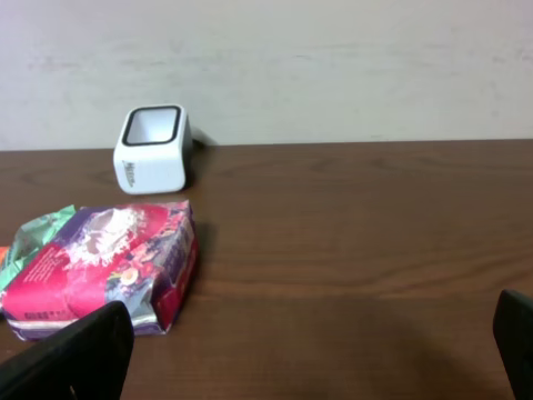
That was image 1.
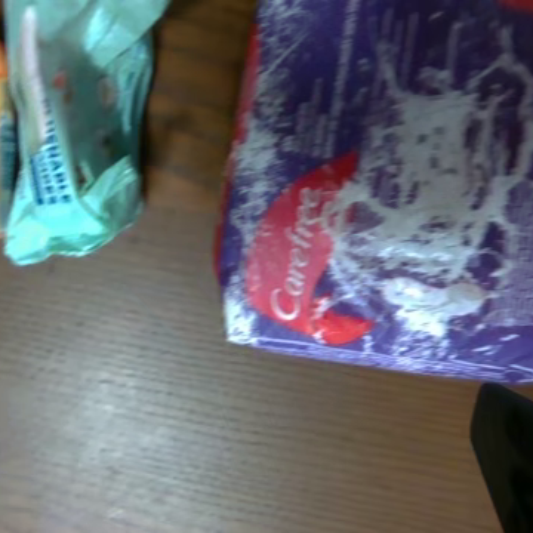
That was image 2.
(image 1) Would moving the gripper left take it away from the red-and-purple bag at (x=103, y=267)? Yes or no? no
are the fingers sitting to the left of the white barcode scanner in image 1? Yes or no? no
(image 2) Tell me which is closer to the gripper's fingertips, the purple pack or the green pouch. the purple pack
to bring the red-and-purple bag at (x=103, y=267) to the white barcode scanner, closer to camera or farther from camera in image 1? farther
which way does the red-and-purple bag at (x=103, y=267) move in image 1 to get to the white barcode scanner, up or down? up
